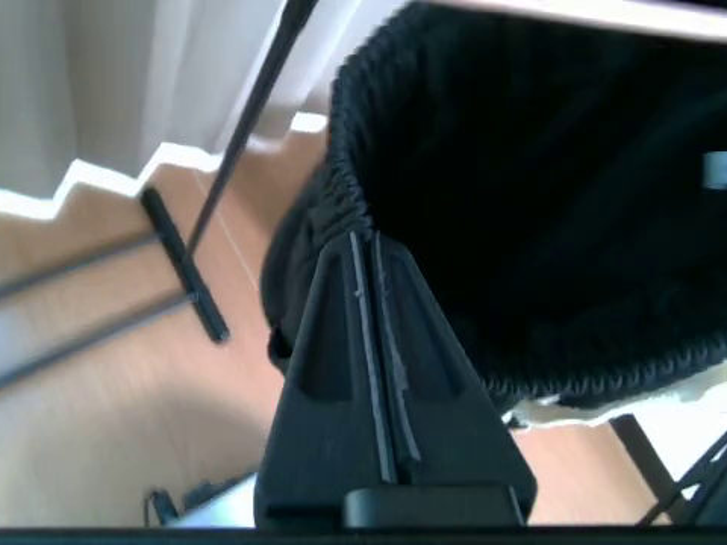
**Which of these is closer to the viewer: the surface at (539,448) or the surface at (58,317)? Answer in JSON.**
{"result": "surface at (58,317)"}

**Which of these is closer to the viewer: the surface at (229,34) or the surface at (173,355)? Answer in JSON.**
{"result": "surface at (229,34)"}

**Estimate the distance from the camera to the surface at (235,286). Measure in cm. Answer in JSON.**
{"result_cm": 115.2}

**Tell me how far into the scene the surface at (197,149) sits, measured from the camera. Measure in cm. Answer in JSON.**
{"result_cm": 116.5}

**If I'm looking through this camera, how far away is the surface at (211,336)? Measure in cm. Answer in JSON.**
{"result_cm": 107.8}

**How far is it from the surface at (58,317) over to the surface at (211,336)? Measure in cm. Answer in JSON.**
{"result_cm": 30.9}

